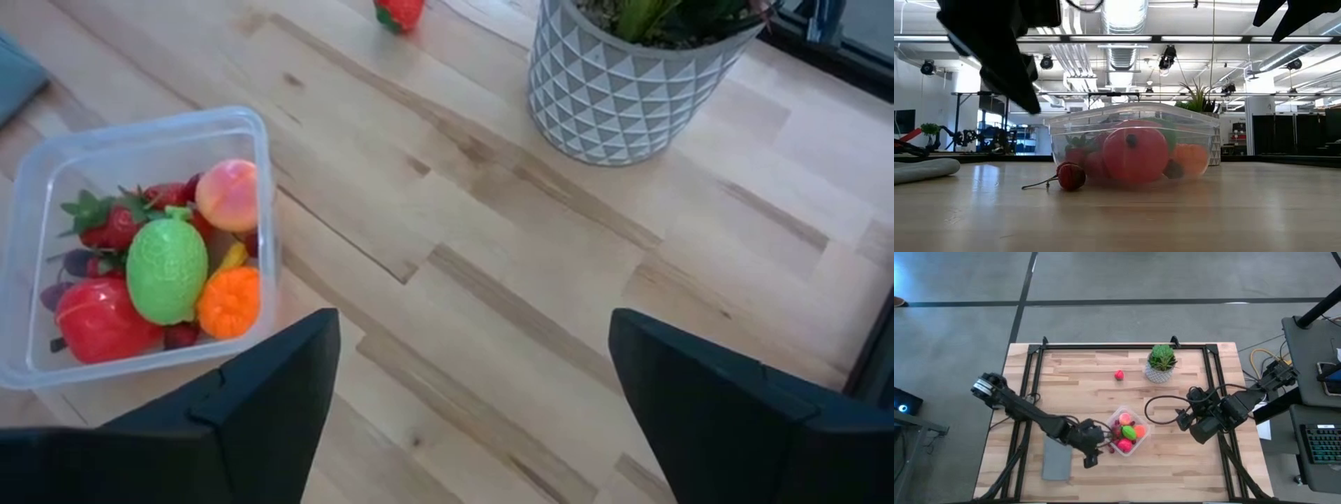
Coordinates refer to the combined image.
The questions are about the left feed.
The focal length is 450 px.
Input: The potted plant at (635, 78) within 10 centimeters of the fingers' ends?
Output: Nope
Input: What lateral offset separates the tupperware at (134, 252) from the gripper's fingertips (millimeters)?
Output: 212 millimeters left, more or less.
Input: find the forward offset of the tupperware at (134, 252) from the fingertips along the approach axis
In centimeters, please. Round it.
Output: About 17 centimeters along the axis.
